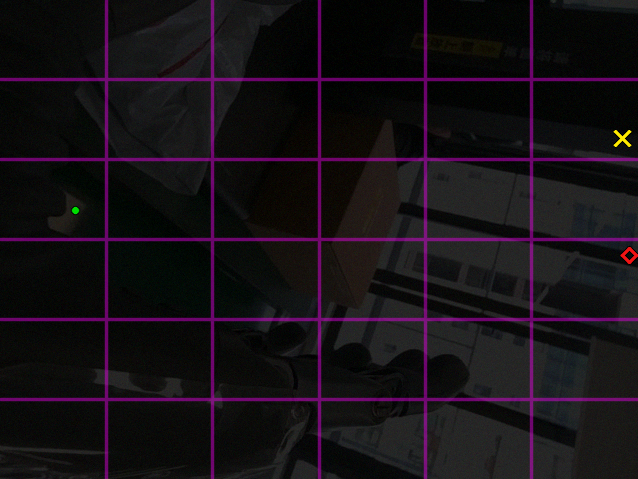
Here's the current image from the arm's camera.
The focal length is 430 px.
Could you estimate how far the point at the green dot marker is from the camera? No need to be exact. approximately 0.38 m
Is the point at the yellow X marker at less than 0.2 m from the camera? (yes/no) no
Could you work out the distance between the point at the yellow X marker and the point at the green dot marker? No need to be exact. approximately 0.48 m
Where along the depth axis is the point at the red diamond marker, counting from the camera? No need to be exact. approximately 2.45 m
